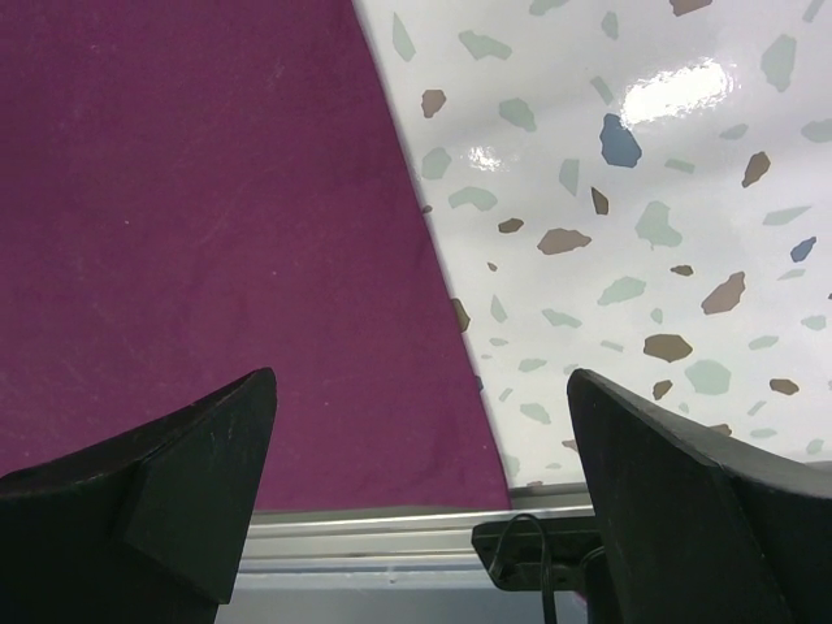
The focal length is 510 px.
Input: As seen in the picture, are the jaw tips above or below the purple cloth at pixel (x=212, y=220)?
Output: below
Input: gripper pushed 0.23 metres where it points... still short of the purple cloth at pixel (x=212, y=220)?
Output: no
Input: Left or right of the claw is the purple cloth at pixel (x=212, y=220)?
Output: left
